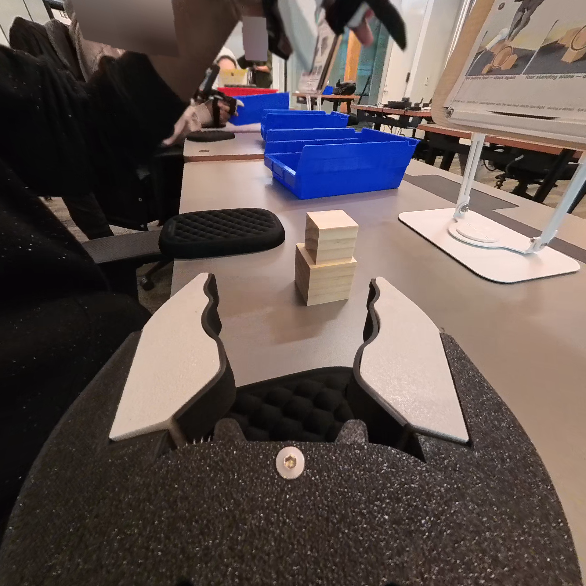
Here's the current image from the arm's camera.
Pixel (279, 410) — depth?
16.5 centimetres.
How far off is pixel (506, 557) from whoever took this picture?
3.9 centimetres.
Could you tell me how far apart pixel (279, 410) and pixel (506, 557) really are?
13.8 centimetres.
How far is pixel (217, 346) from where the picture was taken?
8.1 centimetres.
